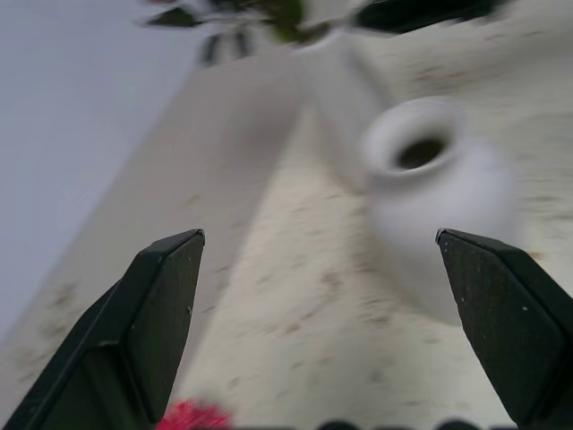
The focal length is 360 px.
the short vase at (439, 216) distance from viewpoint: 0.159 meters
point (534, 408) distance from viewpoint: 0.065 meters
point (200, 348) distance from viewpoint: 0.310 meters
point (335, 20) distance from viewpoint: 0.242 meters
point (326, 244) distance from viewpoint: 0.308 meters
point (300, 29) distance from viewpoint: 0.243 meters
